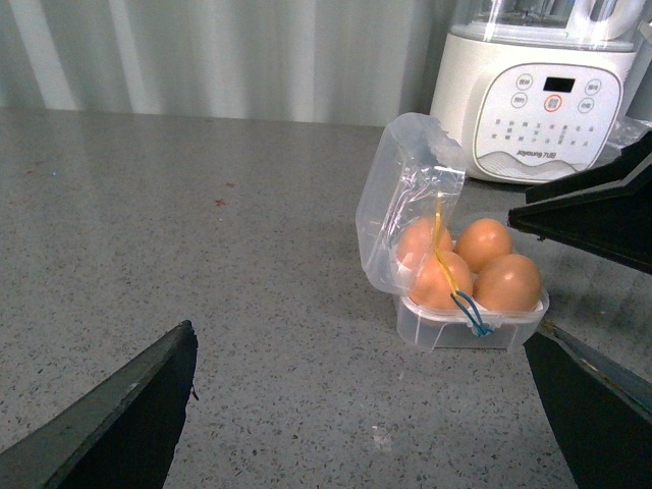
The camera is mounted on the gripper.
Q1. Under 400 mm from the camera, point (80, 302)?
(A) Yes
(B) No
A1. A

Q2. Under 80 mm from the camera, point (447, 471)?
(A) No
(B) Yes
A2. A

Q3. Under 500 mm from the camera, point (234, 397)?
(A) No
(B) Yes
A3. B

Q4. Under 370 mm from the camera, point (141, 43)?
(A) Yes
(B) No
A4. B

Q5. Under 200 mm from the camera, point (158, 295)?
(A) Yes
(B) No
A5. B

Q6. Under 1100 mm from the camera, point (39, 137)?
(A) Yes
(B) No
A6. A

